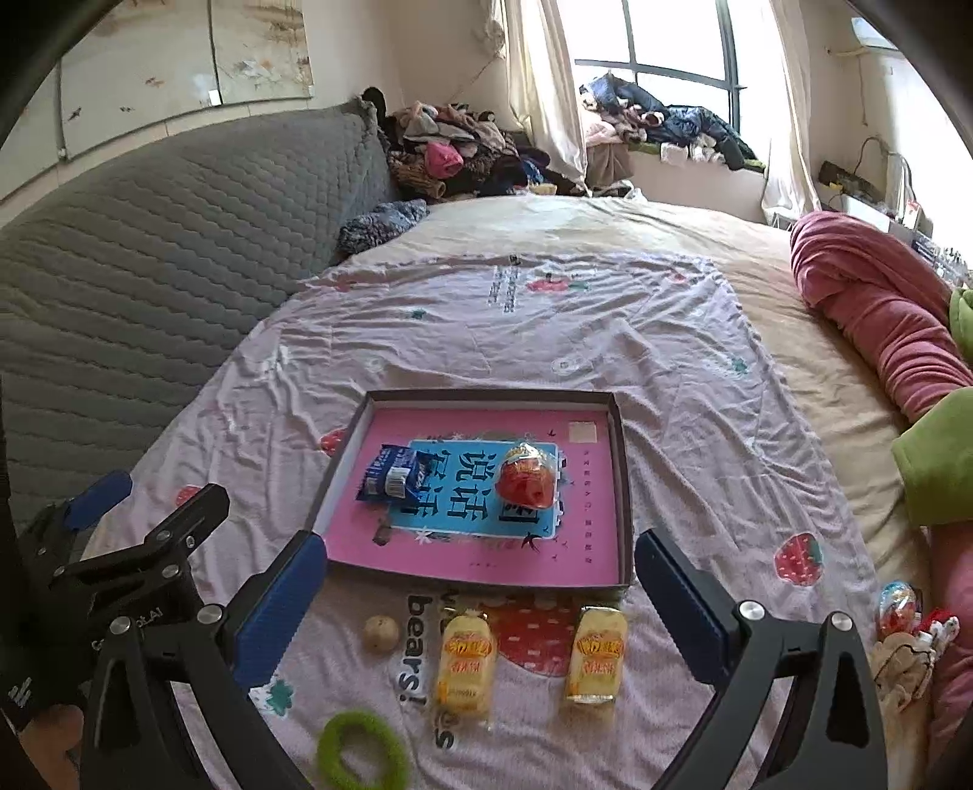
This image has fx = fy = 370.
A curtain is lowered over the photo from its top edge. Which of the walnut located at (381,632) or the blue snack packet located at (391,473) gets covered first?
The blue snack packet
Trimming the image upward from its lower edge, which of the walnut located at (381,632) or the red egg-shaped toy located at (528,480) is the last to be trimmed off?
The red egg-shaped toy
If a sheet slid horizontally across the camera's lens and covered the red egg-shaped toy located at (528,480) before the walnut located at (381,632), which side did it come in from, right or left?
Right
